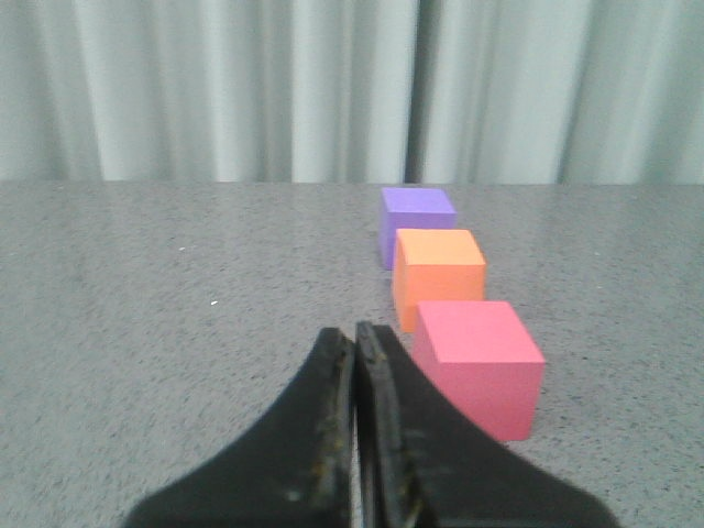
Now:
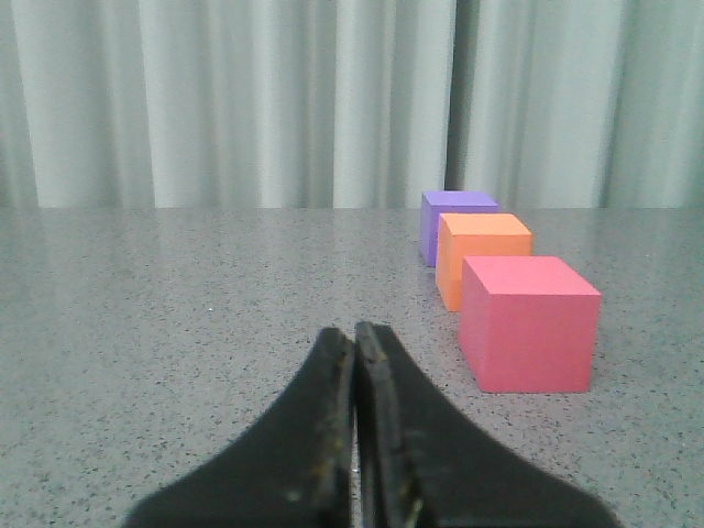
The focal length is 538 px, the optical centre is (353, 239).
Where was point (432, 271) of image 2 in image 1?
[389, 278]
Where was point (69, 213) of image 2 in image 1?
[10, 189]
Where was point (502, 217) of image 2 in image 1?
[458, 234]
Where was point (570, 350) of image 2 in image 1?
[513, 407]
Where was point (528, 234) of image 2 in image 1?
[482, 264]
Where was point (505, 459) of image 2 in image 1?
on the gripper
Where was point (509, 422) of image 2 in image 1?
hidden
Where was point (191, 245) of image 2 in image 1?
[144, 238]
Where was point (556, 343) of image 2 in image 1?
[500, 403]
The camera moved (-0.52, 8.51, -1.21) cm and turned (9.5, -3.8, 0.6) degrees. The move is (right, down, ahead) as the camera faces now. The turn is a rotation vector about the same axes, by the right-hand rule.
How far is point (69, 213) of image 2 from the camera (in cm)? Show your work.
Match in image 1: (10, 189)
Lens distortion: small
Without the rotation = (10, 189) rotated by (-9.5, 3.8, -0.6) degrees = (59, 282)
Parallax in y = 282 - 213 = 69 px
Pixels from centre = 282 - 239 = 43 px
Depth = (focal length * move down - pixels from centre * move ahead) / parallax = (538 * 8.51 - 43 * (-1.21)) / 69 = (4578.38 - (-52.03)) / 69 = 4630.41 / 69 = 67.1 cm
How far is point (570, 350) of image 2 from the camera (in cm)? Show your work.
Match in image 1: (513, 407)
Lens distortion: small
Without the rotation = (513, 407) rotated by (-9.5, 3.8, -0.6) degrees = (568, 515)
Parallax in y = 515 - 350 = 165 px
Pixels from centre = 515 - 239 = 276 px
Depth = (focal length * move down - pixels from centre * move ahead) / parallax = (538 * 8.51 - 276 * (-1.21)) / 165 = (4578.38 - (-333.96)) / 165 = 4912.34 / 165 = 29.8 cm
